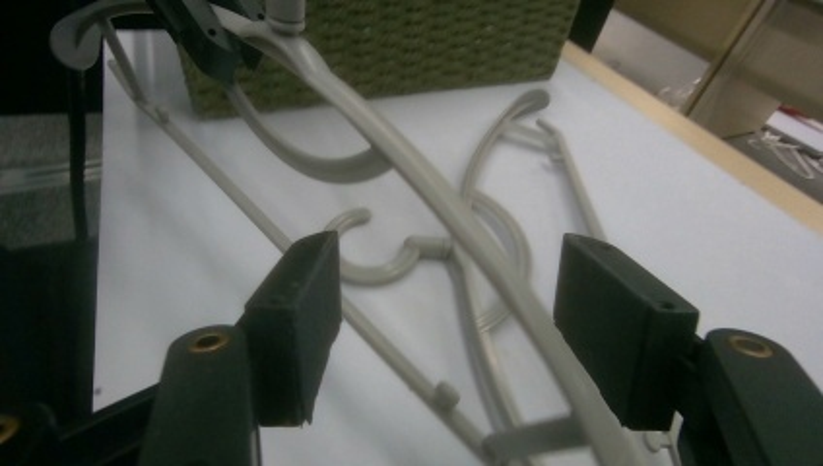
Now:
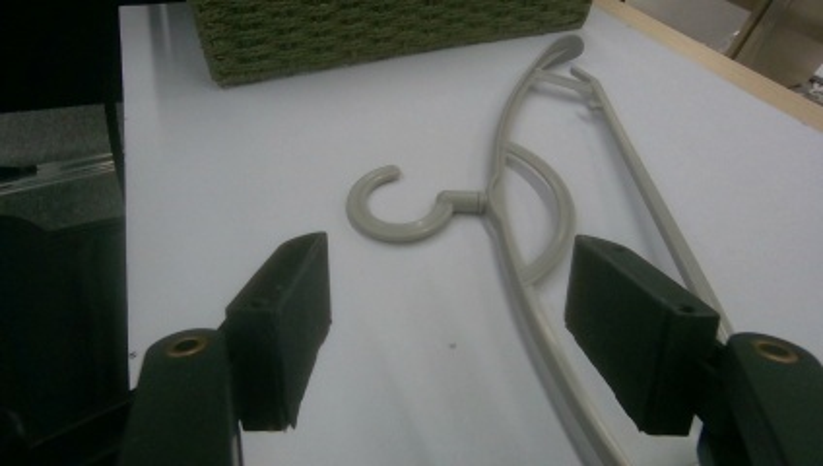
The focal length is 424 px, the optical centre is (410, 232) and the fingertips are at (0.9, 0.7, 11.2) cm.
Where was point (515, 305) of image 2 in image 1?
[472, 351]
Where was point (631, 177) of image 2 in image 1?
[586, 228]
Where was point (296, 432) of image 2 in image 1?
out of view
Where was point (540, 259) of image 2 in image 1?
[497, 305]
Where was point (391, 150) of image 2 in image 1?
[363, 193]
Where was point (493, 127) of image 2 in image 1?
[462, 173]
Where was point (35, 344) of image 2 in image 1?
out of view
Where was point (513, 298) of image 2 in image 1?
[470, 343]
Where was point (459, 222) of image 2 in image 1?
[424, 266]
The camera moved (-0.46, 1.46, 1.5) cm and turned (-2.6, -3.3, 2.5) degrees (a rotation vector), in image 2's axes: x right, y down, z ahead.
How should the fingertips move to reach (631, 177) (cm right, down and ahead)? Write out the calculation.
Match in image 1: (586, 228)
Lens distortion: small
Corrected for the turn = (586, 228) rotated by (2.6, 3.3, -2.5) degrees = (615, 200)
Shift in y = 200 - 177 = 23 px
Pixels from centre = 200 - 232 = -32 px
Depth = (focal length * move down - pixels from centre * move ahead) / shift = (424 * 1.46 - (-32) * 1.5) / 23 = (619.04 - (-48)) / 23 = 667.04 / 23 = 29.0 cm
Right of the camera = (x - centre x) * depth / focal length = (631 - 410) * 29.0 / 424 = 15.1 cm
Down from the camera = (y - centre y) * depth / focal length = (177 - 232) * 29.0 / 424 = -3.8 cm
From the fingertips = (right, down, depth) - fingertips = (15.1, -3.8, 29.0) - (0.9, 0.7, 11.2) = (14.2, -4.5, 17.8) cm
Between the fingers? no
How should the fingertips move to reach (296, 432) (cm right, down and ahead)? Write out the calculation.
Match in image 1: out of view, so can't triangulate
Depth ~ 17.4 cm
Right of the camera ~ -4.8 cm
Down from the camera ~ 8.3 cm
From the fingertips = (right, down, depth) - fingertips = (-4.8, 8.3, 17.4) - (0.9, 0.7, 11.2) = (-5.7, 7.6, 6.2) cm
Between the fingers? no
